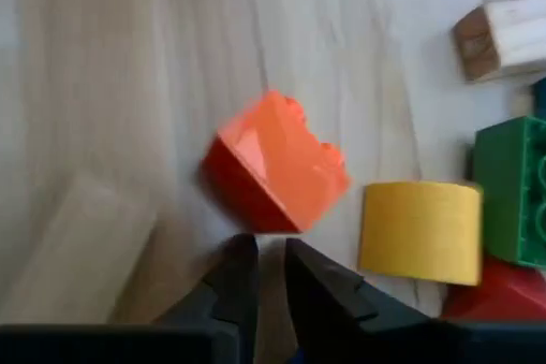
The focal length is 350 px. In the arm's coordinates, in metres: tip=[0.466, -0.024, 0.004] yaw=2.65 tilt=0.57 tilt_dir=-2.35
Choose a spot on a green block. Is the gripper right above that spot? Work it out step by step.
Green block: pixel (530, 190)
Where the gripper would land: (269, 250)
Gap right in the image ≈ 0.084 m
Gap up in the image ≈ 0.020 m
Image right, in the arm's axes = (cos(yaw), sin(yaw)) = (cos(2.65), sin(2.65)) = (-0.882, 0.472)
Image up, in the arm's axes = (-sin(yaw), cos(yaw)) = (-0.472, -0.882)
Move = gap right · image right + gap up · image up = 0.084 · (-0.882, 0.472) + 0.020 · (-0.472, -0.882) = (-0.084, 0.022) m
New position = tip + move = (0.466, -0.024) + (-0.084, 0.022) = (0.382, -0.002) m
Distance to move = √((-0.084)² + 0.022²) = 0.087 m
Lined up (within 0.02 m)? 0.087 ≥ 0.02, so no
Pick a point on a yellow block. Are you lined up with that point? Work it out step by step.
Yellow block: pixel (421, 231)
Where the gripper would land: (269, 250)
Gap right in the image ≈ 0.041 m
Gap up in the image ≈ 0.005 m
Image right, in the arm's axes = (cos(yaw), sin(yaw)) = (cos(2.65), sin(2.65)) = (-0.882, 0.472)
Image up, in the arm's axes = (-sin(yaw), cos(yaw)) = (-0.472, -0.882)
Move = gap right · image right + gap up · image up = 0.041 · (-0.882, 0.472) + 0.005 · (-0.472, -0.882) = (-0.039, 0.015) m
New position = tip + move = (0.466, -0.024) + (-0.039, 0.015) = (0.427, -0.009) m
Distance to move = √((-0.039)² + 0.015²) = 0.042 m
Lined up (within 0.02 m)? 0.042 ≥ 0.02, so no
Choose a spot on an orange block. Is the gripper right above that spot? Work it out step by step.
Orange block: pixel (276, 173)
Where the gripper would land: (269, 250)
Gap right in the image ≈ -0.007 m, after correcting for the viewing angle (in raw pixels, the point is right of the landing spot)
Gap up in the image ≈ 0.018 m
Image right, in the arm's axes = (cos(yaw), sin(yaw)) = (cos(2.65), sin(2.65)) = (-0.882, 0.472)
Image up, in the arm's axes = (-sin(yaw), cos(yaw)) = (-0.472, -0.882)
Move = gap right · image right + gap up · image up = -0.007 · (-0.882, 0.472) + 0.018 · (-0.472, -0.882) = (-0.002, -0.019) m
New position = tip + move = (0.466, -0.024) + (-0.002, -0.019) = (0.464, -0.043) m
Distance to move = √((-0.002)² + (-0.019)²) = 0.019 m
Lined up (within 0.02 m)? 0.019 < 0.02, so yes
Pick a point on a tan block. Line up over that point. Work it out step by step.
Tan block: pixel (74, 264)
Where the gripper would land: (269, 250)
Gap right in the image ≈ -0.060 m
Gap up in the image ≈ -0.005 m
Image right, in the arm's axes = (cos(yaw), sin(yaw)) = (cos(2.65), sin(2.65)) = (-0.882, 0.472)
Image up, in the arm's axes = (-sin(yaw), cos(yaw)) = (-0.472, -0.882)
Move = gap right · image right + gap up · image up = -0.060 · (-0.882, 0.472) + (-0.005) · (-0.472, -0.882) = (0.055, -0.024) m
New position = tip + move = (0.466, -0.024) + (0.055, -0.024) = (0.521, -0.048) m
Distance to move = √(0.055² + (-0.024)²) = 0.060 m
Already lined up (within 0.02 m)? 0.060 ≥ 0.02, so no
